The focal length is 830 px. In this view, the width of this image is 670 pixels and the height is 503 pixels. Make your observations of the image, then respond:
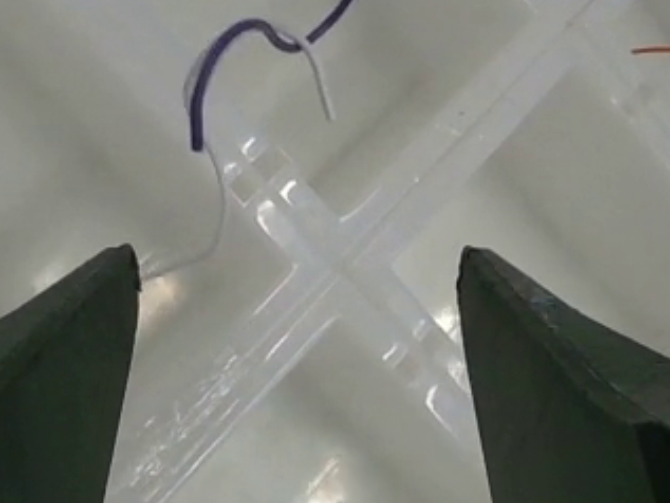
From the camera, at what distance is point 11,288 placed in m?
0.277

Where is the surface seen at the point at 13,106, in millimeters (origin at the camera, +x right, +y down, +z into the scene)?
(-112, -50, 282)

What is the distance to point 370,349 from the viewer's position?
0.243 m

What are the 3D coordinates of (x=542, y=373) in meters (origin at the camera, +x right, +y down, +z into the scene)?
(0.025, 0.014, 0.103)

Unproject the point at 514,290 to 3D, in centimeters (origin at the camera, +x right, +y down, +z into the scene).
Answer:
(2.6, 0.5, 12.2)

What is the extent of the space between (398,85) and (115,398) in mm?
229

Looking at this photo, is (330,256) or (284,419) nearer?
(330,256)

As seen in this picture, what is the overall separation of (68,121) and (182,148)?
7.7cm

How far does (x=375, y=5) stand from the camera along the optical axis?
33.6 centimetres

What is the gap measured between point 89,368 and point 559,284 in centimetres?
27.1

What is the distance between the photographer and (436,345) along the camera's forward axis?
24.9cm

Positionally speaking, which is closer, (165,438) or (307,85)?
(165,438)

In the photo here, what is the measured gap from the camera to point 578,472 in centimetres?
9.1

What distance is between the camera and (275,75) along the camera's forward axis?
320 millimetres

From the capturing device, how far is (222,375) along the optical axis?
0.740 ft

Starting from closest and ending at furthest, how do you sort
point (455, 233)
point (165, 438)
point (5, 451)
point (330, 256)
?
point (5, 451)
point (165, 438)
point (330, 256)
point (455, 233)

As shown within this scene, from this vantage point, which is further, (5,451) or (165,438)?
(165,438)

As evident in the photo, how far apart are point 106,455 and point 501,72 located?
19.0cm

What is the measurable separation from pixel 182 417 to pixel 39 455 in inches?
4.85

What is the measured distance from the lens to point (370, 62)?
1.095ft

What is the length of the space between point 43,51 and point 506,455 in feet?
0.637

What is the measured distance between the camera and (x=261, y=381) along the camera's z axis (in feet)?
0.751

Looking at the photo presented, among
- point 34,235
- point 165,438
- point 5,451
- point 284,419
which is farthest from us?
point 284,419
